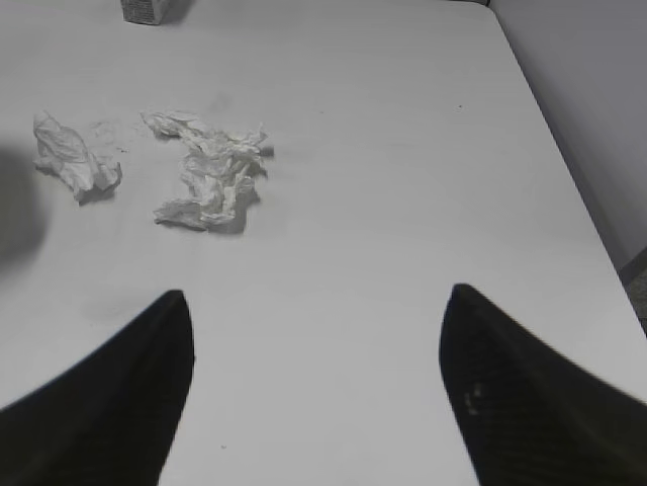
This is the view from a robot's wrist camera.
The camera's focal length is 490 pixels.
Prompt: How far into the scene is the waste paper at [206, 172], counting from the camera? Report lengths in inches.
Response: 15.5 in

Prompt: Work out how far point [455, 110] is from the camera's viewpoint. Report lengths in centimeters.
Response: 48.9 cm

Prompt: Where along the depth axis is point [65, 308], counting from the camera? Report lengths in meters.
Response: 0.324 m

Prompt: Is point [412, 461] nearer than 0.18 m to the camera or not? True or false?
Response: false

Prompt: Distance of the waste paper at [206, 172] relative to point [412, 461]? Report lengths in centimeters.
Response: 25.1 cm

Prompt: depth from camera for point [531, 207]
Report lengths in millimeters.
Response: 415 mm

